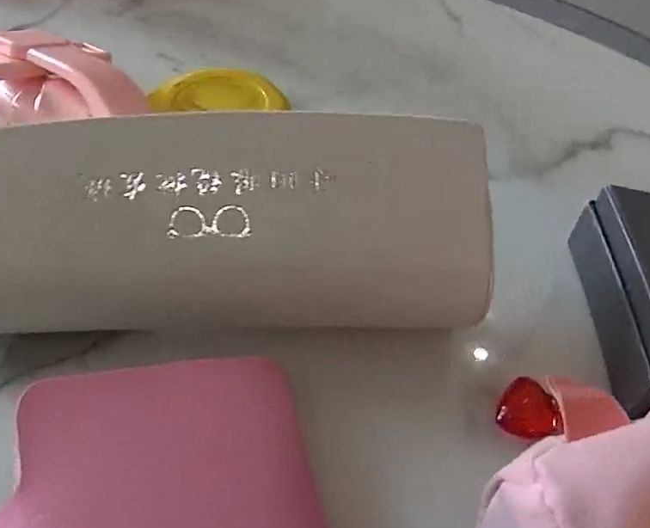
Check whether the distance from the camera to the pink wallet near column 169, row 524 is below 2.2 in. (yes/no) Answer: No.
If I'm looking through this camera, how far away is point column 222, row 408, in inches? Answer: Its depth is about 5.3 in.
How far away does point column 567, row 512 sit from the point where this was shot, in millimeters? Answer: That's 116 mm.
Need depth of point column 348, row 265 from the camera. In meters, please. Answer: It's roughly 0.169 m from the lens.
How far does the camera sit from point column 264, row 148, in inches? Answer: Estimated at 6.5 in.
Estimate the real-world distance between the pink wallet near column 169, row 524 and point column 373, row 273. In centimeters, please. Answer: ~8.5 cm
